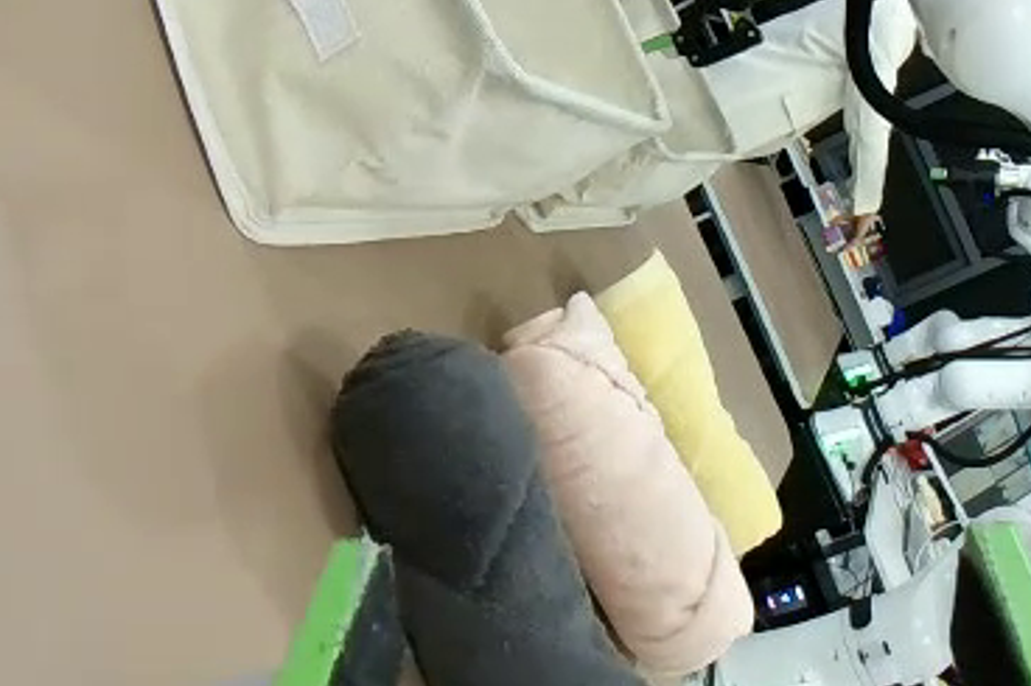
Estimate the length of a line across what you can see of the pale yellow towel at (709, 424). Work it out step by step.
Physical span ≈ 20.5 cm
Endpoints: (629, 276), (769, 534)
Span in pixels = √((769 - 629)² + (534 - 276)²) = 294 px
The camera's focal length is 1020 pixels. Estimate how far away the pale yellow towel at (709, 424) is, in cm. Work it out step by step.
Distance = focal length · physical span / span in pixels = 1020 · 20.5 / 294 = 71.1 cm
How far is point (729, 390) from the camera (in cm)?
104.1
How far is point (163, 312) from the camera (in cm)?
33.2
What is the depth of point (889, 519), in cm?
237.0
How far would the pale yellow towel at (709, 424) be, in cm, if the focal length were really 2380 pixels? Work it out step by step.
Distance = focal length · physical span / span in pixels = 2380 · 20.5 / 294 = 166.0 cm
